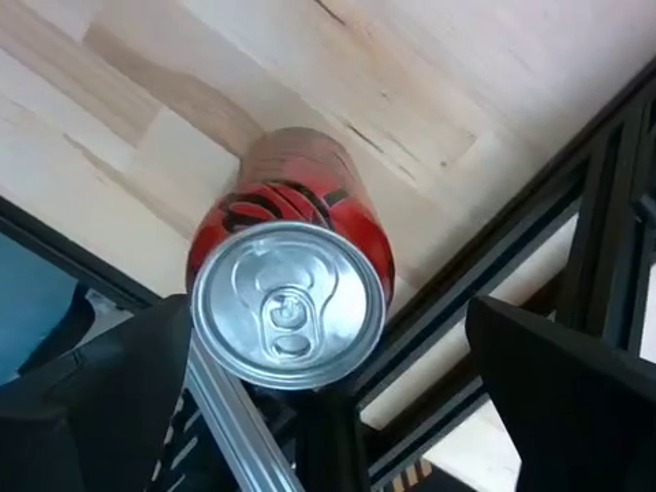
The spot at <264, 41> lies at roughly 20.8 cm from the camera.
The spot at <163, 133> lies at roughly 22.3 cm from the camera.
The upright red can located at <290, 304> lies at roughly 12.3 cm from the camera.
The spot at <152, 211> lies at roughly 24.1 cm from the camera.
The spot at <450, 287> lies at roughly 24.9 cm from the camera.
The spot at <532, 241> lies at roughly 23.6 cm from the camera.
